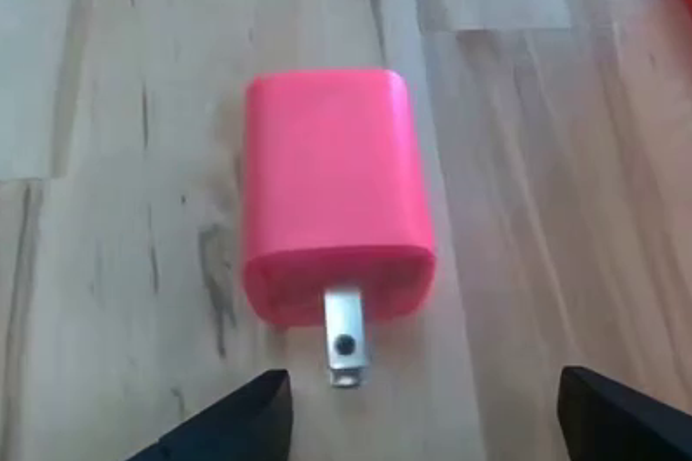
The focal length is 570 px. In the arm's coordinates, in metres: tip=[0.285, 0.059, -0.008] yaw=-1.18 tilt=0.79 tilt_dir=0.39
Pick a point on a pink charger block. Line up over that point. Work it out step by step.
Pink charger block: at (336, 187)
Where the gripper would land: (435, 393)
Offset right in the picture: about -0.018 m
Offset up in the picture: about 0.025 m
Picture right, in the arm's axes = (cos(yaw), sin(yaw)) = (cos(-1.18), sin(-1.18)) = (0.381, -0.925)
Picture up, in the arm's axes = (-sin(yaw), cos(yaw)) = (0.925, 0.381)
Move = offset right * picture right + offset up * picture up = -0.018 * (0.381, -0.925) + 0.025 * (0.925, 0.381) = (0.016, 0.026) m
Goal = tip + move = (0.285, 0.059) + (0.016, 0.026) = (0.301, 0.085) m
Length of the move = sqrt(0.016^2 + 0.026^2) = 0.031 m
Lined up already (within 0.02 m)? 0.031 >= 0.02, so no
